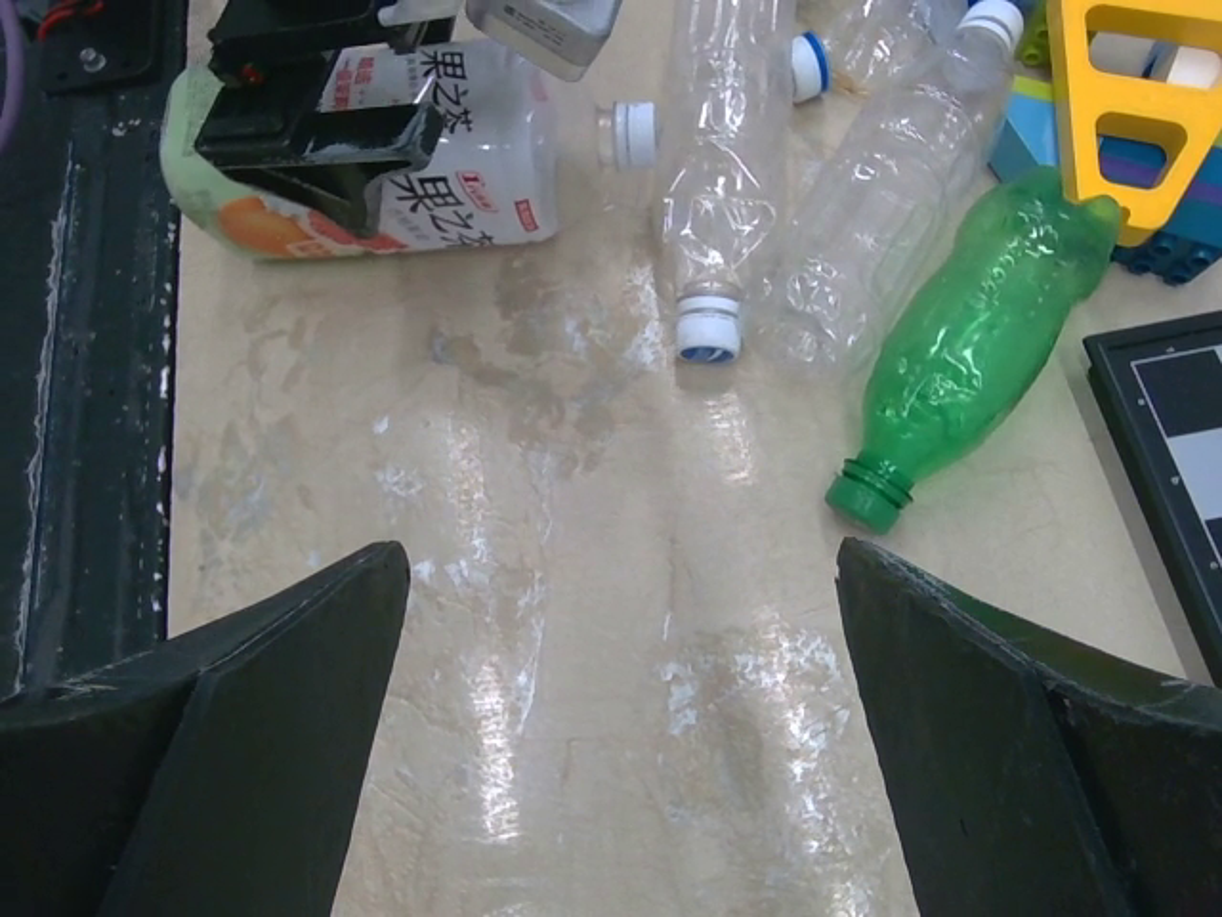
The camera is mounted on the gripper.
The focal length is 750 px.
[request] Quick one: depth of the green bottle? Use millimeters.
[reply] 291 mm
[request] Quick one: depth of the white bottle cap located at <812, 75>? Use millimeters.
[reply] 380 mm
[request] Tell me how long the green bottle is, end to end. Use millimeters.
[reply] 153 mm
